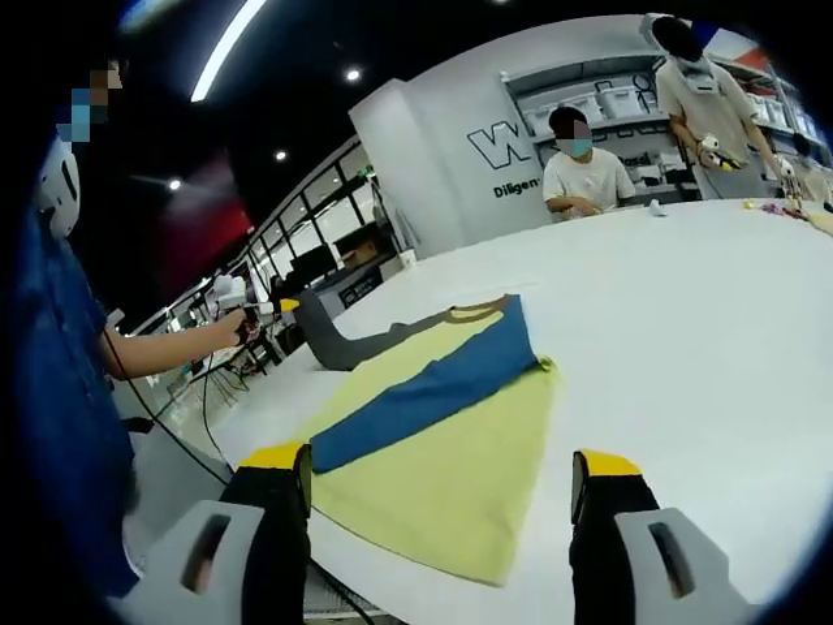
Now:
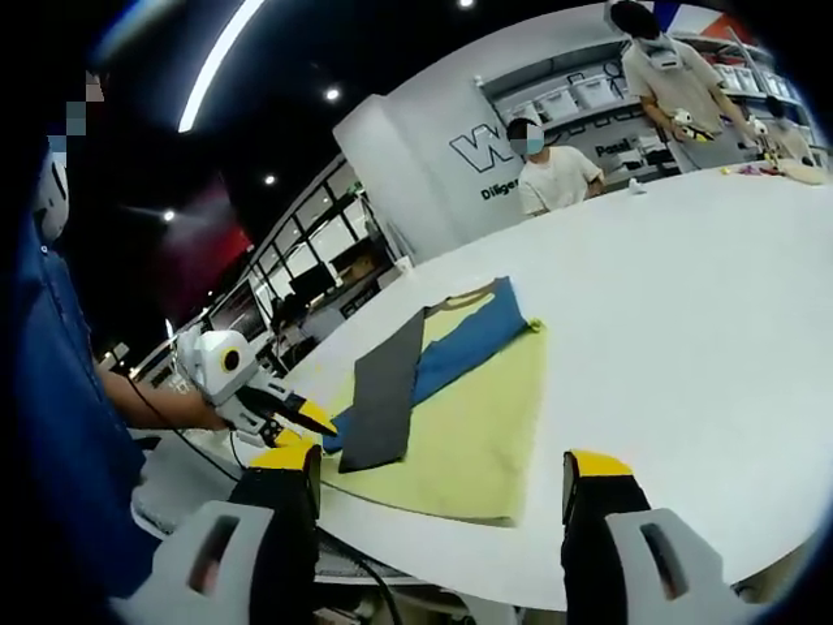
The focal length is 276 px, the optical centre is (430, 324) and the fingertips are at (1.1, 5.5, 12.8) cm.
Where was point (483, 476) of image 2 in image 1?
[475, 530]
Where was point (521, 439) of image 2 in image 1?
[516, 499]
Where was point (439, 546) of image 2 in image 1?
[427, 592]
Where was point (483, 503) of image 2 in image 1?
[473, 560]
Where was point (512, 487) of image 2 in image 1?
[503, 550]
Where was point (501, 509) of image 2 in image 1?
[491, 573]
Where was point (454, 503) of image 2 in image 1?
[444, 554]
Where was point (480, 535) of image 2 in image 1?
[468, 592]
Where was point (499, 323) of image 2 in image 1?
[505, 352]
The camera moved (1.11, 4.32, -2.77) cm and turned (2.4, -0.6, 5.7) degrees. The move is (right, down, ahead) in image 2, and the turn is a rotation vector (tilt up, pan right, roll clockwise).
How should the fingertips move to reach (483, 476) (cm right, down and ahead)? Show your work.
In image 1: (475, 530)
Lens distortion: too large to triangulate
Depth ≈ 18.1 cm
Right of the camera ≈ 4.0 cm
Down from the camera ≈ 11.4 cm
From the fingertips = (right, down, depth) − fingertips = (4.0, 11.4, 18.1) − (1.1, 5.5, 12.8) = (2.9, 5.9, 5.3) cm
Is that point where the fingertips would close? no
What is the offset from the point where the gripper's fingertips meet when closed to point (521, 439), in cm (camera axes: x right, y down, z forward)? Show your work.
In image 1: (516, 499)
Lens distortion: too large to triangulate
Depth ≈ 19.4 cm
Right of the camera ≈ 7.1 cm
Down from the camera ≈ 9.0 cm
From the fingertips = (right, down, depth) − fingertips = (7.1, 9.0, 19.4) − (1.1, 5.5, 12.8) = (6.0, 3.5, 6.6) cm
Is that point where the fingertips would close? no
